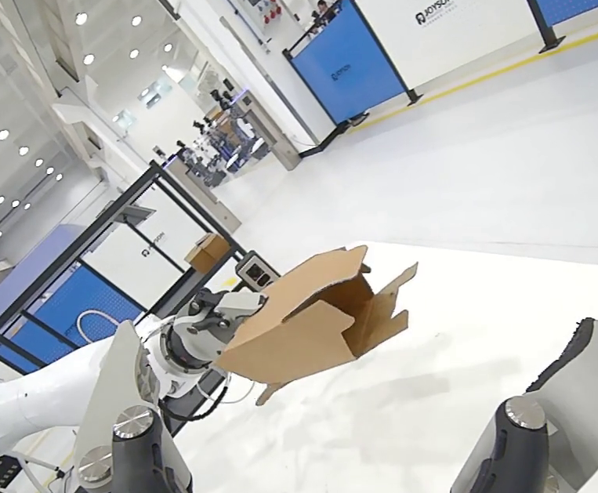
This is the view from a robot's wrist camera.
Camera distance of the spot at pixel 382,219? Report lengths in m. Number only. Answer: 2.321
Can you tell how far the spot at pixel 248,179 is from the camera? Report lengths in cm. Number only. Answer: 491.4
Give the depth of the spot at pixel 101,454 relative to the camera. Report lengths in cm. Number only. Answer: 8.2
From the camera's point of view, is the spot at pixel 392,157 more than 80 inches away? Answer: yep
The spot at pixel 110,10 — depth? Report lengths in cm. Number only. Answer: 499.7
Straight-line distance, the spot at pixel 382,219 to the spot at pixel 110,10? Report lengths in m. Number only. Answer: 4.670
